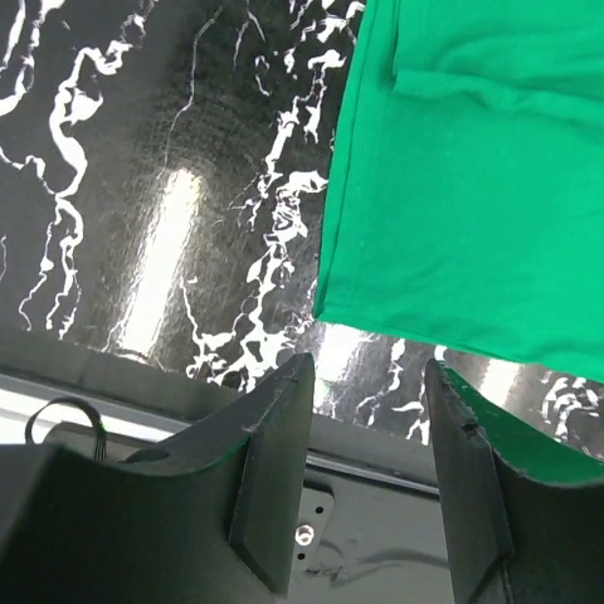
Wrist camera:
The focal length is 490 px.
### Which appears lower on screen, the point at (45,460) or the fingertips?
The point at (45,460)

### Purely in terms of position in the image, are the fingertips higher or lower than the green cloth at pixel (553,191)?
Lower

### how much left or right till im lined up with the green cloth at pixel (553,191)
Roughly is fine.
Right by 13 centimeters

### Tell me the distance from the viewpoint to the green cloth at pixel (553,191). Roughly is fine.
36 centimeters

